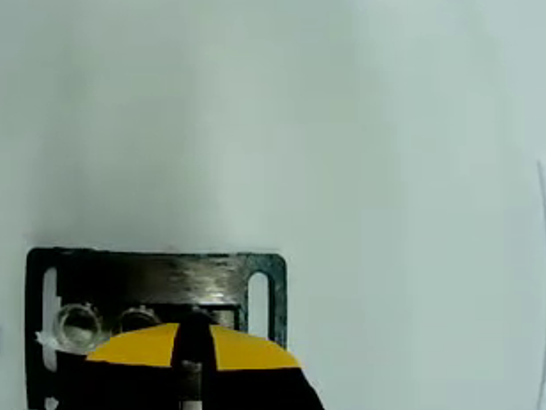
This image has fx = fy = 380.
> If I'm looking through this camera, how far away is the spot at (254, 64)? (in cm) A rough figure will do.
22 centimetres
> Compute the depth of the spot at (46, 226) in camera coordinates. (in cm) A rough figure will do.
18 centimetres
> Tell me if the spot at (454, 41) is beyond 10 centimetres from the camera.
yes
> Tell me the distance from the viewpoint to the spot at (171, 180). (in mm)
199 millimetres
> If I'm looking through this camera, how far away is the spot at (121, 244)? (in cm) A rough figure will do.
19 centimetres
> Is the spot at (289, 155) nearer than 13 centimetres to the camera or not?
no
